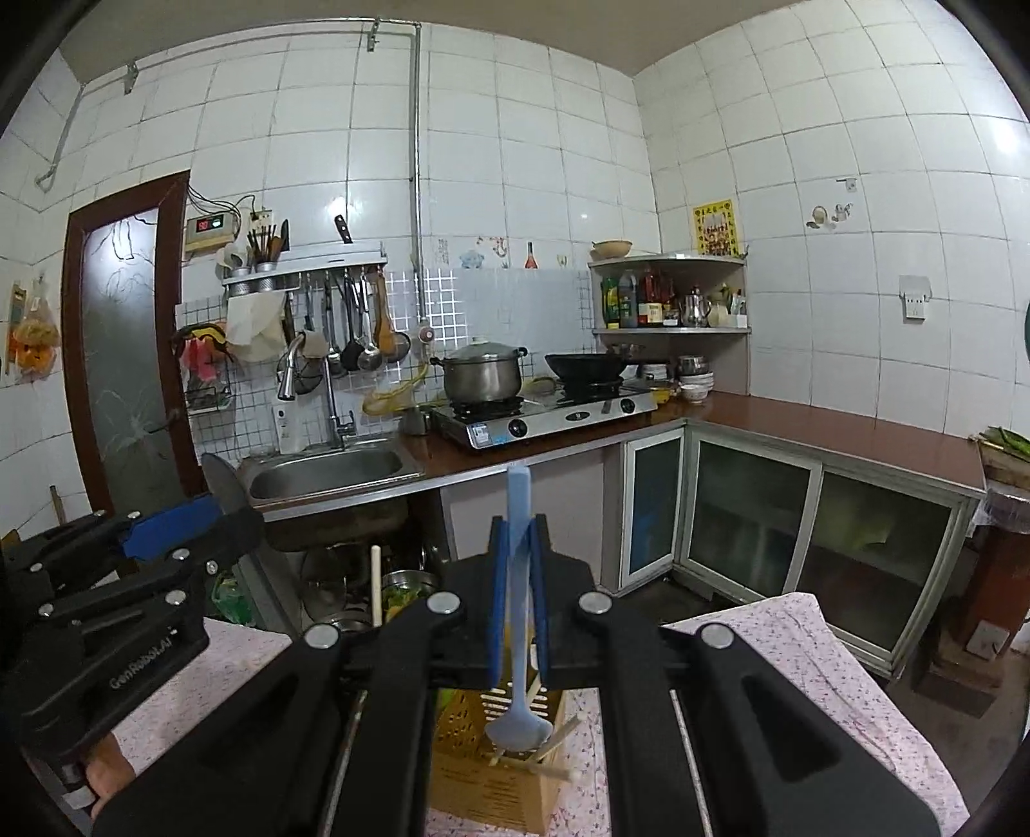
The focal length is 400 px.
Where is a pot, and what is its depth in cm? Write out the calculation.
Location: (481, 373)
Edges: (477, 344), (484, 402)
Apparent span = sqrt((484 - 477)^2 + (402 - 344)^2) = 58 px
Actual span ≈ 17.5 cm
Depth = focal length * actual span / apparent span = 400 * 17.5 / 58 = 120.7 cm
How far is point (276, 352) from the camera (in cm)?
111.5
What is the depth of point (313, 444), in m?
1.29
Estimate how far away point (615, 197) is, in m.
1.74
